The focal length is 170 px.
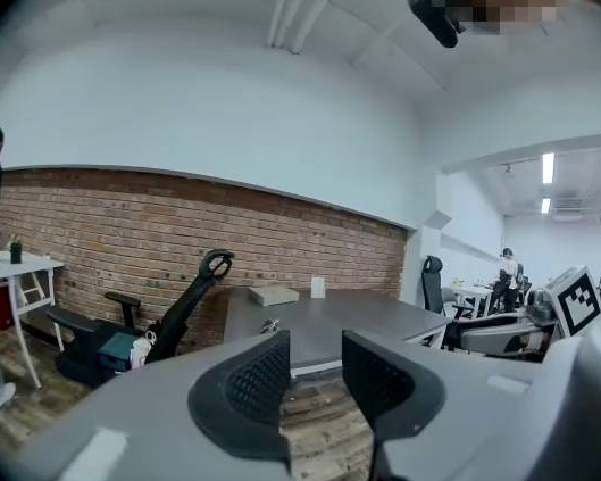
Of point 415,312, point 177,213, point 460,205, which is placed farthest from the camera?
point 460,205

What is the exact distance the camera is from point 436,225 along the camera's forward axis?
1562 millimetres

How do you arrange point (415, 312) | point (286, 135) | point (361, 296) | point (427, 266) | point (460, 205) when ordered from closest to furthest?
1. point (415, 312)
2. point (286, 135)
3. point (361, 296)
4. point (427, 266)
5. point (460, 205)

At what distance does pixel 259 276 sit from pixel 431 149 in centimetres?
227.4

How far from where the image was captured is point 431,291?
1.315 m

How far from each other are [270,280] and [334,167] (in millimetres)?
944

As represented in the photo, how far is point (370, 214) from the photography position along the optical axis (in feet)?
4.367

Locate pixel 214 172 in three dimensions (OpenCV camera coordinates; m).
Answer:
(-0.513, -0.406, 0.946)

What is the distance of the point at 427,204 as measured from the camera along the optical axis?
1469 mm

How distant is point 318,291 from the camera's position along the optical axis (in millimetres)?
1091

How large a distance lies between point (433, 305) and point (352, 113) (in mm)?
1920

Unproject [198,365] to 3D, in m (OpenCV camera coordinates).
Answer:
(-0.048, 0.056, 0.062)

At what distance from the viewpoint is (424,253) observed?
4.987 feet

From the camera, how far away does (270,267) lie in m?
1.194

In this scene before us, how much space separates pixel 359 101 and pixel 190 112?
140.2 cm

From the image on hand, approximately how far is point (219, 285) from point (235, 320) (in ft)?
1.696

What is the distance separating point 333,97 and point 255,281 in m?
1.616

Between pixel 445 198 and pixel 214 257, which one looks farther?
pixel 445 198

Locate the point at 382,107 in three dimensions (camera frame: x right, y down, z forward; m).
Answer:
(0.809, -1.400, 1.425)

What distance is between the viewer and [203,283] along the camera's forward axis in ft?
2.074

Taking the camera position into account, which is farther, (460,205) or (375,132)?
(460,205)

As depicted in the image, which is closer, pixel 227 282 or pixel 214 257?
pixel 214 257

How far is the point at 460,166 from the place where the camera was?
132.2cm
